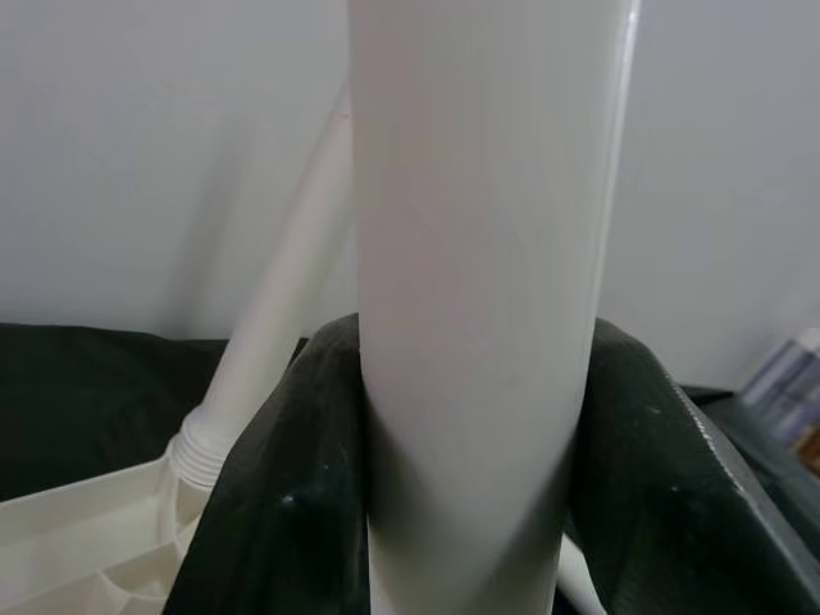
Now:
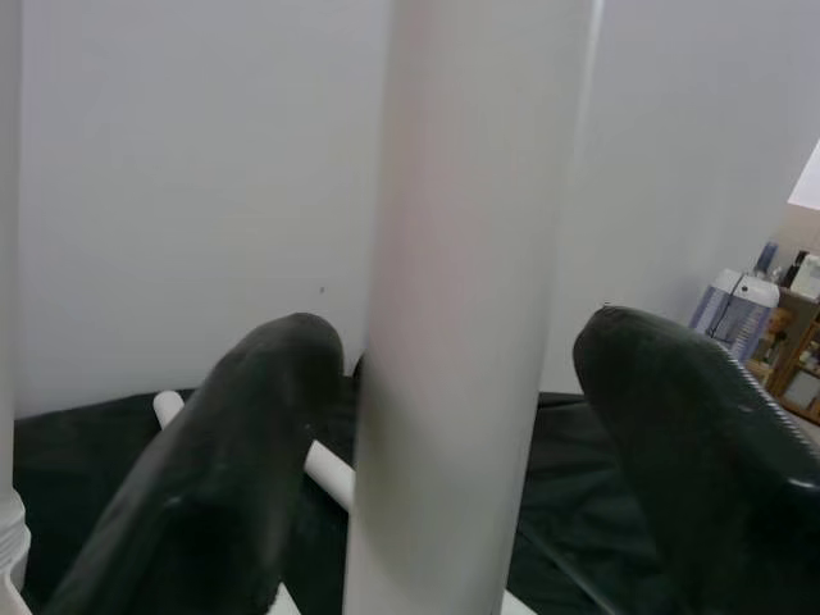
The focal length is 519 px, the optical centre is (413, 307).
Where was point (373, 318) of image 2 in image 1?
moved
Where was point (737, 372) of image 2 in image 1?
on the gripper
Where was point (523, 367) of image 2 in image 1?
moved
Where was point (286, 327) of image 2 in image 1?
on the gripper
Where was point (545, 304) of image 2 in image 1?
moved
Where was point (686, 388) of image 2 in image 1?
on the gripper
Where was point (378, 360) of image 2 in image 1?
moved
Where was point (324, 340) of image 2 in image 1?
on the gripper
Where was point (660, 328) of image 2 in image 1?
on the gripper
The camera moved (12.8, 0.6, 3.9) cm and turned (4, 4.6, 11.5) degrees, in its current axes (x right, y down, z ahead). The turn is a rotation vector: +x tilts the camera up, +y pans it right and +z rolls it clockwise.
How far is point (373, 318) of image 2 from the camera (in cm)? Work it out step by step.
Same point in image 1: it moved, so can't triangulate
Estimated depth ~ 9.2 cm
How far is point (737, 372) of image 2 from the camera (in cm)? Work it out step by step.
Same point in image 1: it moves with the camera, so can't triangulate
Estimated depth ~ 6.8 cm
